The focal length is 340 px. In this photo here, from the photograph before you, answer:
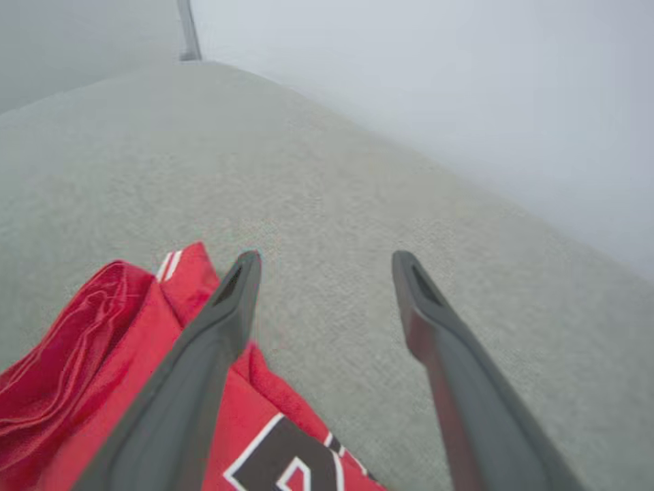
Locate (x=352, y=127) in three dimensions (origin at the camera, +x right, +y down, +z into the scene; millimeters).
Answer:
(34, -161, 449)

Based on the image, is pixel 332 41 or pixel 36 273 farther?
pixel 332 41

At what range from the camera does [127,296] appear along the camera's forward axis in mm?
183

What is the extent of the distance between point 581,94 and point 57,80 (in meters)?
1.044

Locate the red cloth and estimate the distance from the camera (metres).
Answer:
(92, 381), 0.163 metres

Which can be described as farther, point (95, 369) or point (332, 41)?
point (332, 41)

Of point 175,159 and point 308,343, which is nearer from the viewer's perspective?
point 308,343

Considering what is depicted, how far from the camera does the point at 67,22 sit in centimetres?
71.2

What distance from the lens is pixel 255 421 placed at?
0.526 feet

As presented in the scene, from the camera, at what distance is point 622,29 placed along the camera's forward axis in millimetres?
330

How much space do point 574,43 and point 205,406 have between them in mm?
501

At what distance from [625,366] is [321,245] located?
0.734ft

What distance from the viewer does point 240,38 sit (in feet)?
2.616

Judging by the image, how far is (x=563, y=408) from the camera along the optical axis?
0.627 feet

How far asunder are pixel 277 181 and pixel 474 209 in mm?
195

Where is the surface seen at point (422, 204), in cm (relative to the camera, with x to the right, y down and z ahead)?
(9.1, -4.0, 32.0)

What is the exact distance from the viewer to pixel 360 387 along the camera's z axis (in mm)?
195

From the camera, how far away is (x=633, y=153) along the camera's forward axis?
0.376 m
